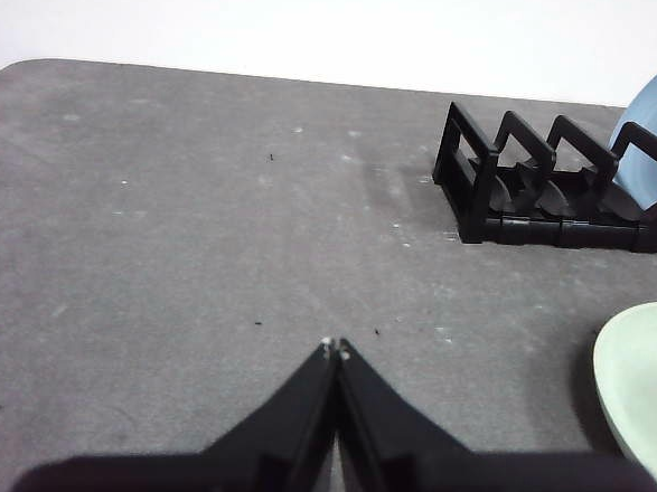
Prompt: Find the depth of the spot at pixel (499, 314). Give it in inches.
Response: ~13.4 in

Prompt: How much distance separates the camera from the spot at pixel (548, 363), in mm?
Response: ~305 mm

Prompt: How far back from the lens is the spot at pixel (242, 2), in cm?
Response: ~68.9 cm

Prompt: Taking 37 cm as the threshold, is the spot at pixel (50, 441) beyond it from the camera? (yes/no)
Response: no

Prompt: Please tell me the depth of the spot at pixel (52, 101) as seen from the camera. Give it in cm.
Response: ~57.5 cm

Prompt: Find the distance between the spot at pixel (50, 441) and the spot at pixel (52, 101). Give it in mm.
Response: ~461 mm

